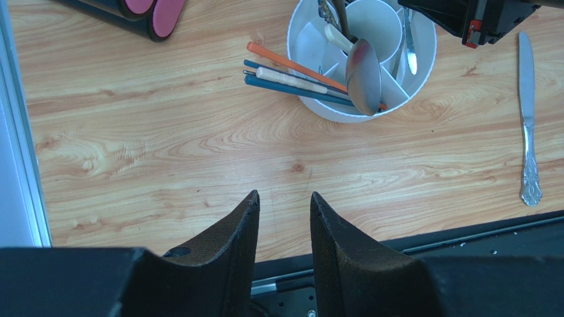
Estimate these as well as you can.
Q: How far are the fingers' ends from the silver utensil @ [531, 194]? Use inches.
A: 15.9
